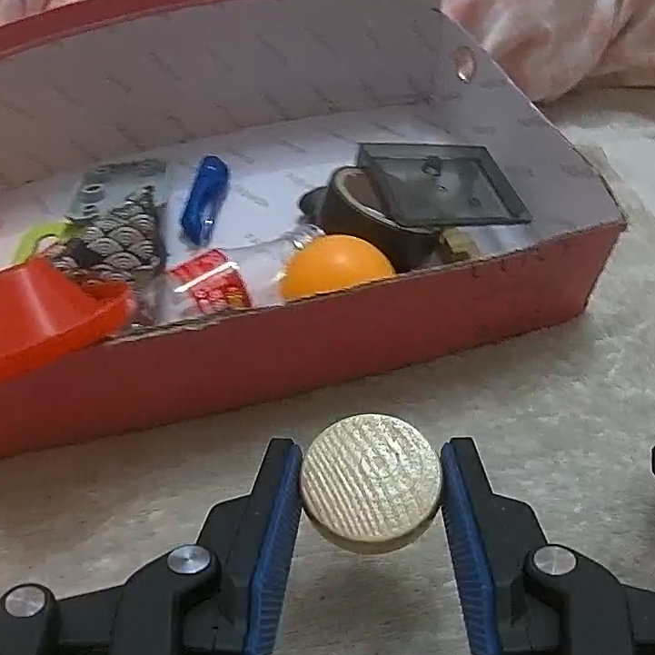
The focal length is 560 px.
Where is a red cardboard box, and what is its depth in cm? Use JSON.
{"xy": [272, 71], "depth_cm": 26.6}
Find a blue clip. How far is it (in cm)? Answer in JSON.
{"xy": [212, 177], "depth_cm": 24.2}
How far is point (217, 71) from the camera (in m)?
0.26
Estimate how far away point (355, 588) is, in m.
0.14
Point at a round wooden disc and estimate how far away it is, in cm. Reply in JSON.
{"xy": [368, 472], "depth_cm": 11.4}
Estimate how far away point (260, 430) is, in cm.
17.8
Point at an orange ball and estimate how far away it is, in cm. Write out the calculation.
Position in the image: (328, 263)
Opposite edges: (284, 273), (381, 252)
Apparent span = √((381 − 284)² + (273 − 252)²) = 99 px
True span ≈ 3.3 cm
Depth = focal length × true span ÷ apparent span = 560 × 3.3 ÷ 99 = 18.7 cm
